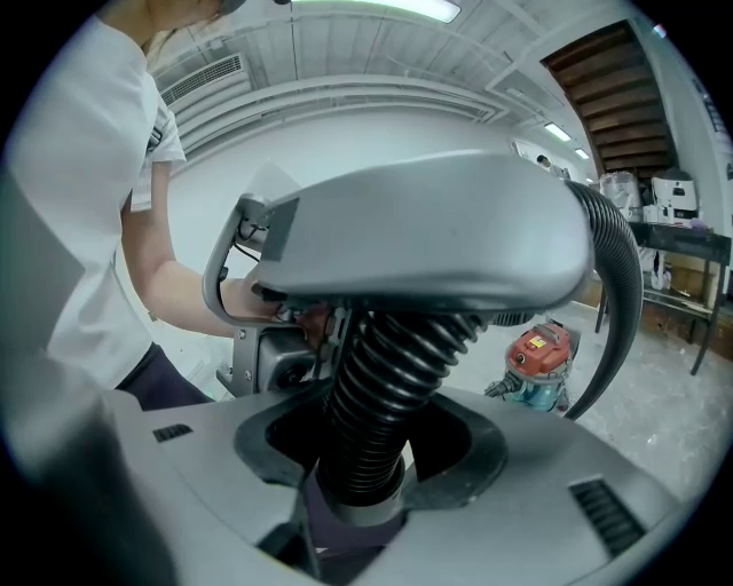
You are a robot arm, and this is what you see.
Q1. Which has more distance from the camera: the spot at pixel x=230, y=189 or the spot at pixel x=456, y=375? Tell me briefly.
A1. The spot at pixel x=230, y=189 is the farther one.

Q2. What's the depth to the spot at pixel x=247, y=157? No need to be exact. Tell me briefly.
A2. Roughly 1.3 meters.

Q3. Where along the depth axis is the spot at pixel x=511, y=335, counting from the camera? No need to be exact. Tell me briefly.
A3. About 1.2 meters from the camera.

